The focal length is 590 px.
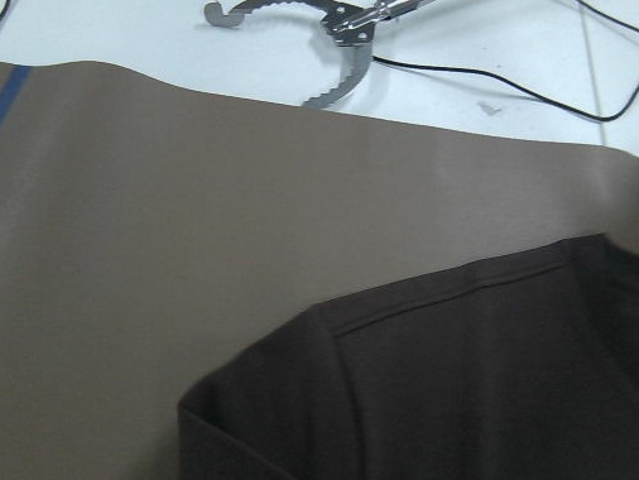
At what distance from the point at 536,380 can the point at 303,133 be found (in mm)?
174

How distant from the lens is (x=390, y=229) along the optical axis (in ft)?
0.991

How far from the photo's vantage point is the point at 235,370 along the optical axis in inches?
10.12

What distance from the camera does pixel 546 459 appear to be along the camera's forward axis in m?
0.253

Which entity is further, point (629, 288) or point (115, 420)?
point (629, 288)

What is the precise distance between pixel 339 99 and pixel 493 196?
185 mm

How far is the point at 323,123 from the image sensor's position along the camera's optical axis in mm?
332

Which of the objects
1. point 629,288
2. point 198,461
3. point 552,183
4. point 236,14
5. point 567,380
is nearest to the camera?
point 198,461

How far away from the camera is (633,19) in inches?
22.45

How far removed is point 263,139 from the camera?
1.059ft

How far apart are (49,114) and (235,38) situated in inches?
8.97

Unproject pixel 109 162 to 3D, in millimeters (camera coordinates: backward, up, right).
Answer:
(-306, 41, -110)

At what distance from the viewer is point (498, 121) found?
48.7 centimetres

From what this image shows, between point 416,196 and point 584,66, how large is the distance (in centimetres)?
31.8

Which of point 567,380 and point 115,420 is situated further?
point 567,380

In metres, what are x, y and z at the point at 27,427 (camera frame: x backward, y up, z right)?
(-0.240, -0.076, -0.119)

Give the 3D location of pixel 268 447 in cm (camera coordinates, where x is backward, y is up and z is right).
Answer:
(-24.2, -8.5, -2.1)

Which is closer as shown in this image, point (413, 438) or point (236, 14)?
point (413, 438)

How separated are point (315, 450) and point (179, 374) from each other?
6.6 cm

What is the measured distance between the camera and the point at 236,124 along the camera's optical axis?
326 mm

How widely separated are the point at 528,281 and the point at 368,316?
0.277 ft

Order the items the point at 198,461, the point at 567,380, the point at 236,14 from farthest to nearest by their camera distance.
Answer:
the point at 236,14 > the point at 567,380 > the point at 198,461

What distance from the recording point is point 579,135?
1.603 feet
